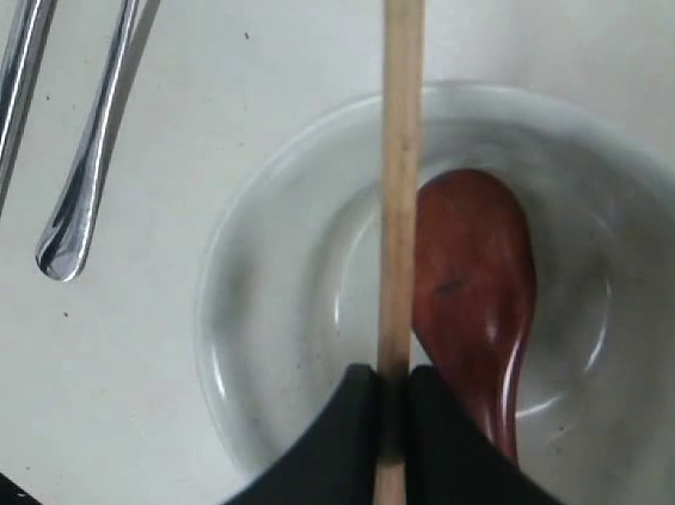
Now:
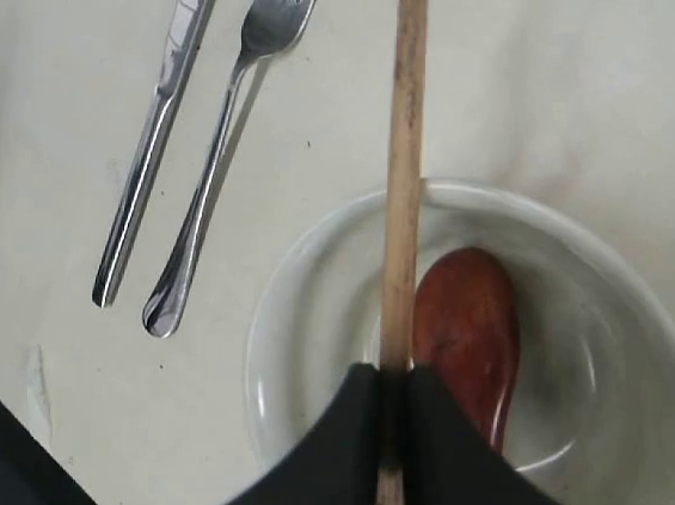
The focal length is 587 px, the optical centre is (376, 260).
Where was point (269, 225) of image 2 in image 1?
[198, 140]
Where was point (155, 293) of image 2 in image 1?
[51, 225]
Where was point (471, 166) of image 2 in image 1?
[461, 66]
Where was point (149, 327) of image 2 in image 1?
[45, 267]
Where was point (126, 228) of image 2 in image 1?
[2, 144]
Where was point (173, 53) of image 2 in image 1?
out of view
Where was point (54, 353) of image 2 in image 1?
out of view
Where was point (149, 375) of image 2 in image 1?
[51, 326]
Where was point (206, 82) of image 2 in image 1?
out of view
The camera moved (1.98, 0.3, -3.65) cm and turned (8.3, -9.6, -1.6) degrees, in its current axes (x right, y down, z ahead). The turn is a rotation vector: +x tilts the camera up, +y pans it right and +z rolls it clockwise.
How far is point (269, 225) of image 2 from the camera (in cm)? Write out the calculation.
Same point in image 1: (198, 140)
Lens distortion: small
Corrected for the turn = (198, 140) rotated by (-8.3, 9.6, 1.6) degrees = (306, 226)
Disparity in x = 306 − 269 = 37 px
Pixels from centre = 306 − 376 = -70 px
Depth = (focal length × move right − pixels from centre × move ahead) ÷ disparity = (587 × 1.98 − (-70) × (-3.65)) ÷ 37 = (1162.26 − 255.5) ÷ 37 = 906.76 ÷ 37 = 24.5 cm
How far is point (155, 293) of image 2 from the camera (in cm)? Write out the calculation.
Same point in image 1: (51, 225)
Lens distortion: small
Corrected for the turn = (51, 225) rotated by (-8.3, 9.6, 1.6) degrees = (169, 303)
Disparity in x = 169 − 155 = 14 px
Pixels from centre = 169 − 376 = -207 px
Depth = (focal length × move right − pixels from centre × move ahead) ÷ disparity = (587 × 1.98 − (-207) × (-3.65)) ÷ 14 = (1162.26 − 755.55) ÷ 14 = 406.71 ÷ 14 = 29.1 cm
